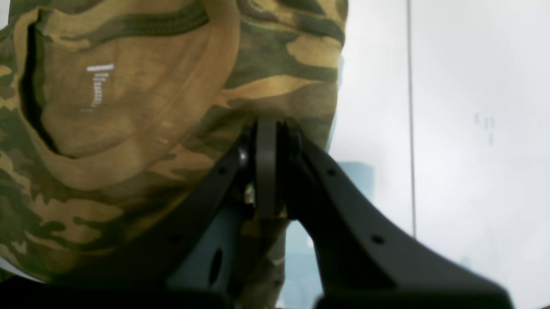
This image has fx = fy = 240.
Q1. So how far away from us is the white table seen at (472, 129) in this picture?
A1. ~11.9 centimeters

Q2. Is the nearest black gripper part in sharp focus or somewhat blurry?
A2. The nearest black gripper part looks somewhat blurry.

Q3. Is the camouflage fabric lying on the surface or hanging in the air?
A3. The camouflage fabric is lying on the surface.

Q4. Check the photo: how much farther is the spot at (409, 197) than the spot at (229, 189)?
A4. ~5.6 centimeters

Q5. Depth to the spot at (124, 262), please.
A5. ~5.0 centimeters

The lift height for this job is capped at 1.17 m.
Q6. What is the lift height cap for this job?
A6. The lift height is capped at 1.17 m.

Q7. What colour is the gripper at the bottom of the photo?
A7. The gripper is black.

